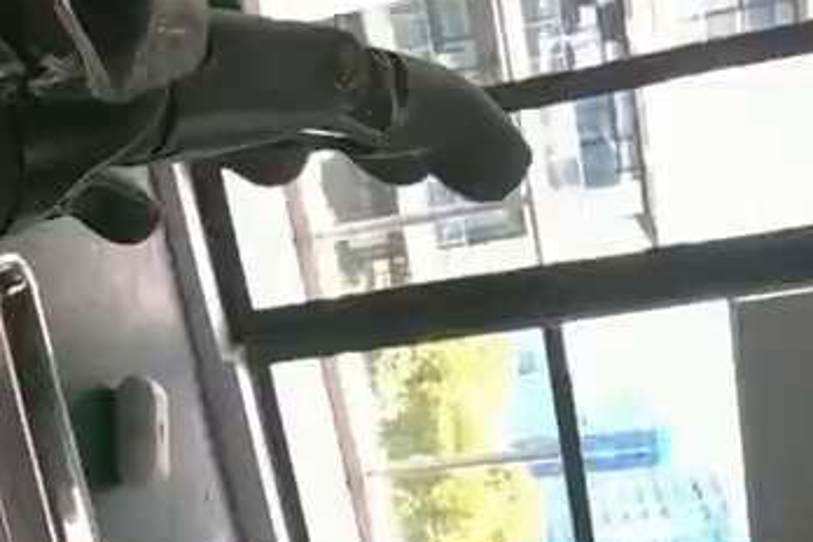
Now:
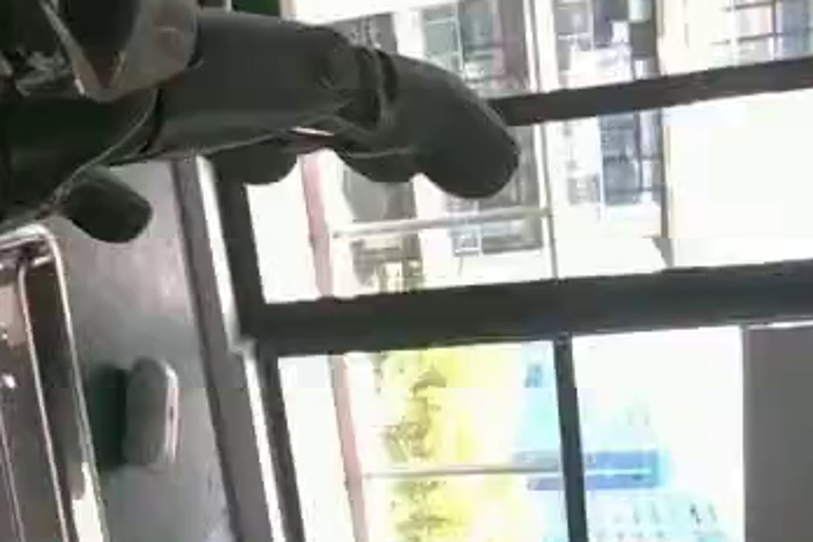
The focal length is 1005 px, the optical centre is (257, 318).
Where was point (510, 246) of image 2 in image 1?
[494, 235]
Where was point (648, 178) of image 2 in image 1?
[626, 159]
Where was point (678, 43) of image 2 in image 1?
[646, 22]
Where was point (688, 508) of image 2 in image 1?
[689, 483]
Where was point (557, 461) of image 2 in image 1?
[555, 447]
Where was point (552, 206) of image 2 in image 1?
[532, 193]
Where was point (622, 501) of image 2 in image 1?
[624, 481]
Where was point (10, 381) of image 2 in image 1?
out of view
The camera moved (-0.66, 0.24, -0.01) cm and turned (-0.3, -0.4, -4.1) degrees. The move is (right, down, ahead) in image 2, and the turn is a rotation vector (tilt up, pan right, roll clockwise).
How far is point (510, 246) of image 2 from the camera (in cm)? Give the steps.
In image 1: (494, 235)
Lens distortion: small
With the camera's turn undone = (494, 235) rotated by (0.3, 0.4, 4.1) degrees = (507, 247)
Parallax in x = 507 - 510 = -3 px, too small to triangulate
Depth ≈ 220.3 cm
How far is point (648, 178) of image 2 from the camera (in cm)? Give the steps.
In image 1: (626, 159)
Lens distortion: small
With the camera's turn undone = (626, 159) rotated by (0.3, 0.4, 4.1) degrees = (645, 180)
Parallax in x = 645 - 648 = -3 px, too small to triangulate
Depth ≈ 207.9 cm
